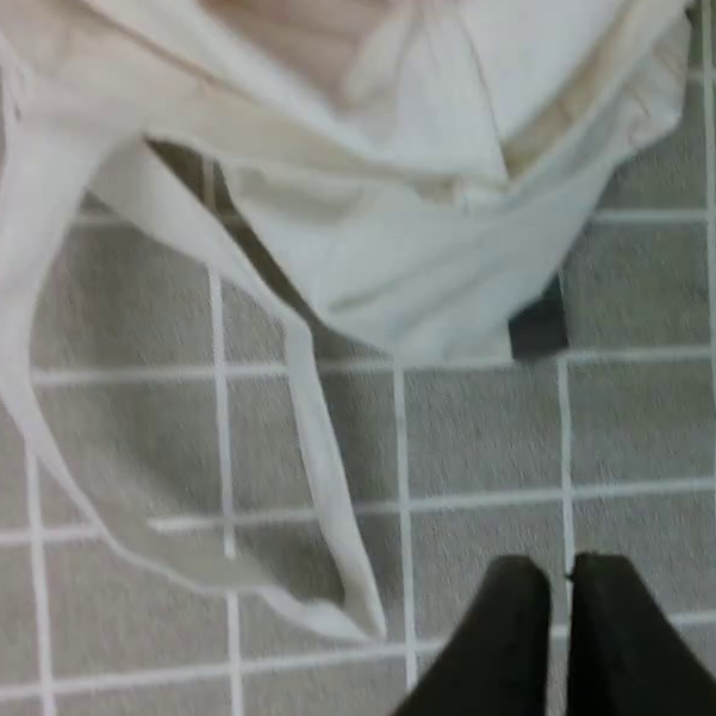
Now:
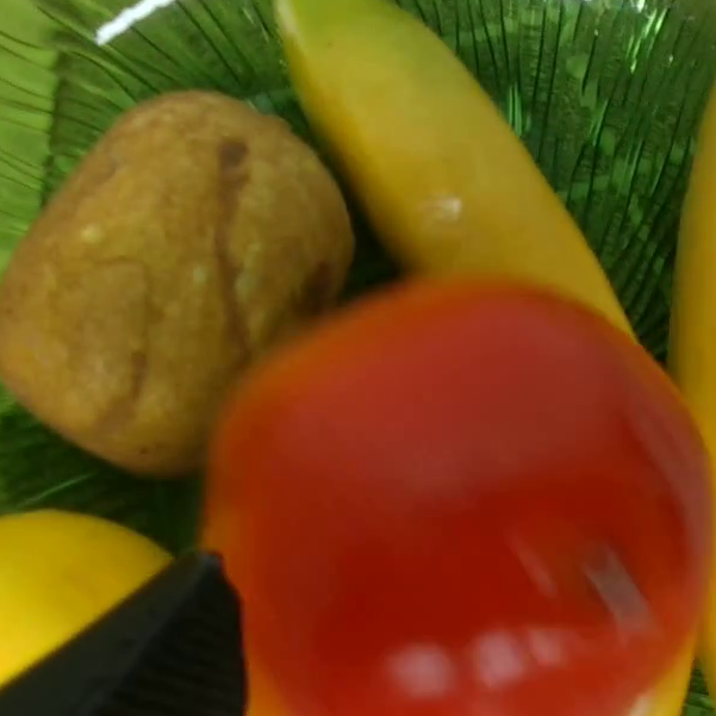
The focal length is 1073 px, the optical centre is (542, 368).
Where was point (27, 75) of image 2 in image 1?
out of view
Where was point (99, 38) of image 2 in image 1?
out of view
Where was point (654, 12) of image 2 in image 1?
out of view
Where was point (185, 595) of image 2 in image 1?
on the gripper
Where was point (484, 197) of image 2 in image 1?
out of view
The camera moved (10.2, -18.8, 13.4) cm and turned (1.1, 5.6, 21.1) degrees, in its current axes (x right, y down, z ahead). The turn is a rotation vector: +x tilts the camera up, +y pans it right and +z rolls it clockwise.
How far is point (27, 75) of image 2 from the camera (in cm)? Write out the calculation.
Match in image 1: out of view, so can't triangulate
Depth by eye ≈ 19.1 cm
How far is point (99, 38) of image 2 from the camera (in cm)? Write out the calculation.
Match in image 1: out of view, so can't triangulate
Depth by eye ≈ 19.5 cm
